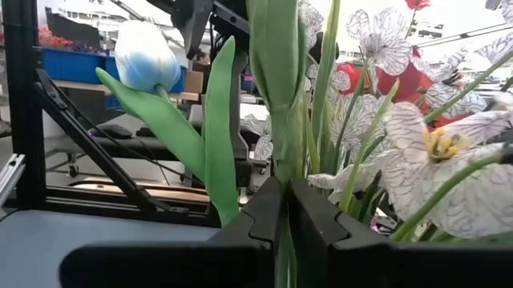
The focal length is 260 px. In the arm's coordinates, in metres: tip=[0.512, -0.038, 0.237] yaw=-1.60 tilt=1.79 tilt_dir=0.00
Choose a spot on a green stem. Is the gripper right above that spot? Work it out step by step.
Green stem: pixel (276, 120)
Spot straight below the gripper: (285, 188)
Gap right in the image ~ -0.007 m
Gap up in the image ~ 0.008 m
Image right, in the arm's axes = (cos(yaw), sin(yaw)) = (cos(-1.60), sin(-1.60)) = (-0.029, -1.000)
Image up, in the arm's axes = (-sin(yaw), cos(yaw)) = (1.000, -0.029)
Move = gap right * image right + gap up * image up = -0.007 * (-0.029, -1.000) + 0.008 * (1.000, -0.029) = (0.008, 0.007) m
Goal = tip + move = (0.512, -0.038) + (0.008, 0.007) = (0.520, -0.031) m
Distance to move = sqrt(0.008**2 + 0.007**2) = 0.011 m
Lined up (within 0.02 m)? 0.011 < 0.02, so yes
